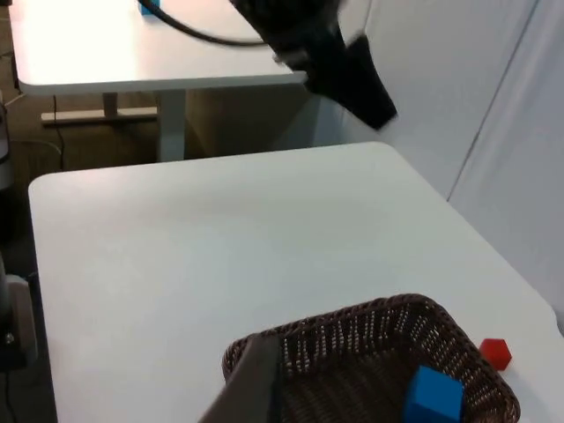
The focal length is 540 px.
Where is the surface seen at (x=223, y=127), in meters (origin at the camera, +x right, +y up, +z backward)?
(-0.215, 0.372, -2.001)

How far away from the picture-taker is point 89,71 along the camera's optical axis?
3.683 feet

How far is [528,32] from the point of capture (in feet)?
2.552

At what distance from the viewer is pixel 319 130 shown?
1374 millimetres

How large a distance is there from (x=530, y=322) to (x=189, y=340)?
1.614 feet

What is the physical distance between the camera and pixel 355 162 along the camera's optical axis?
1040 millimetres

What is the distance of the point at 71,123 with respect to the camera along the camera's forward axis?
7.473 feet

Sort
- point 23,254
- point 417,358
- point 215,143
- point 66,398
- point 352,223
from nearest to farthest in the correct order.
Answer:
1. point 66,398
2. point 417,358
3. point 352,223
4. point 23,254
5. point 215,143

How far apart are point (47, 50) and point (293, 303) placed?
32.52 inches

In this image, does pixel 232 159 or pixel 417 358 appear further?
pixel 232 159

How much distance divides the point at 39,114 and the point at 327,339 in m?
2.065

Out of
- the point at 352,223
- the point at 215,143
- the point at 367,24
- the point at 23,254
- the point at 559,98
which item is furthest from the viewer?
the point at 215,143

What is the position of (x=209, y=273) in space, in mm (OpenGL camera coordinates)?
(-100, -66, -751)

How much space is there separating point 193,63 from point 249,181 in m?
0.451

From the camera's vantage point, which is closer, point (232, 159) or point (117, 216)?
point (117, 216)

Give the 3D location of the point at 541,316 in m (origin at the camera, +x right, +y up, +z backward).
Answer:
(0.385, -0.133, -0.801)

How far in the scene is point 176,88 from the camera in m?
1.185

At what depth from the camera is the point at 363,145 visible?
1.096 m

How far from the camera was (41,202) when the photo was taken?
2.634 ft

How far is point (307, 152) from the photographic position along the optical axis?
3.415 ft

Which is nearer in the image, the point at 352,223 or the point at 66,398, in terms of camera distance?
the point at 66,398

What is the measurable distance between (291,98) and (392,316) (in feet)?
3.074

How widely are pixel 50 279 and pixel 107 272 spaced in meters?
0.070
